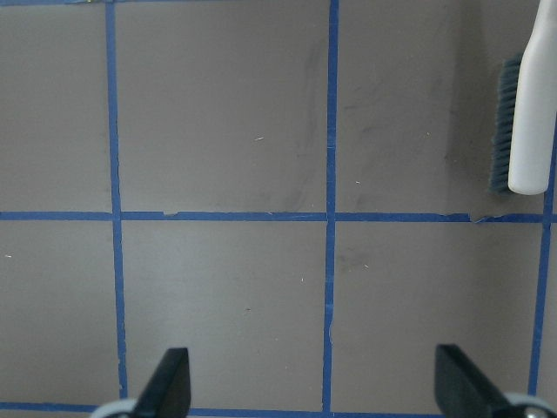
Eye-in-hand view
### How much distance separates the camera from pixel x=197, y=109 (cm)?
44.5 cm

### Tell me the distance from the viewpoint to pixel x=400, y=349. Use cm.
46.7 cm

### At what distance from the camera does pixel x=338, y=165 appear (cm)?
44.5 cm

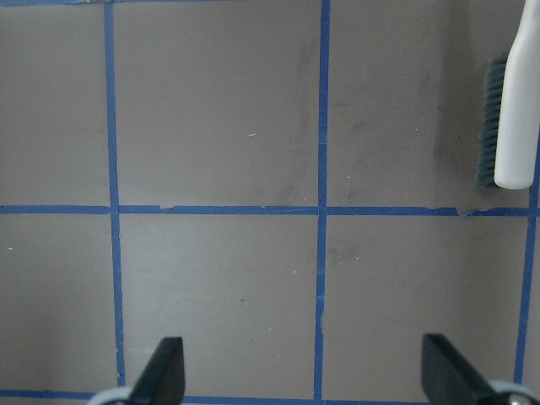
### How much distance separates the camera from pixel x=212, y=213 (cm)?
45.9 cm

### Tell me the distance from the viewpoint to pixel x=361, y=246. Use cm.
45.5 cm

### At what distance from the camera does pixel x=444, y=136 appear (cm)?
43.5 cm

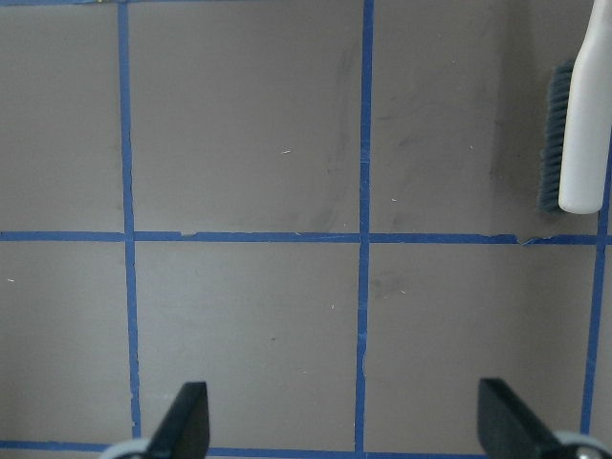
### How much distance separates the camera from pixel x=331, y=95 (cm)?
43.8 cm

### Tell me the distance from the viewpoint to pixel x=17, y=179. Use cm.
46.3 cm

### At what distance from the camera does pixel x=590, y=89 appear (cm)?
38.0 cm

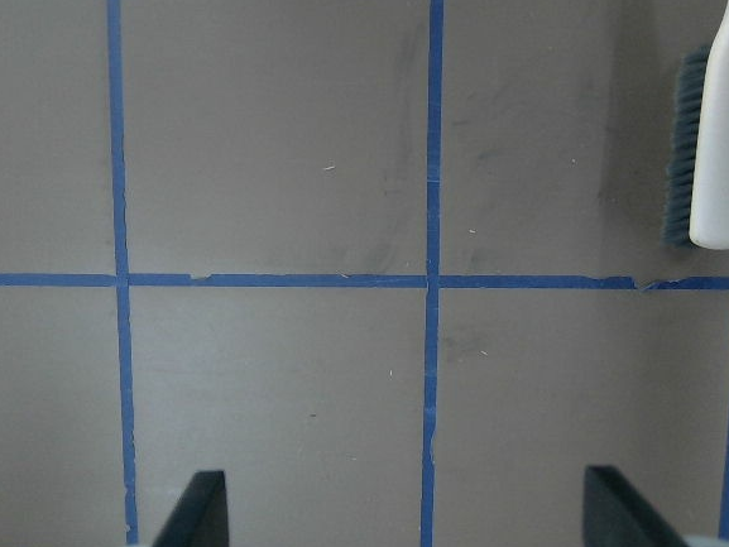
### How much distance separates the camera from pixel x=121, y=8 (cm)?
43.7 cm

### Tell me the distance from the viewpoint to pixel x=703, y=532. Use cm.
47.1 cm

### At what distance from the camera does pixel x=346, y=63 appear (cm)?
43.6 cm

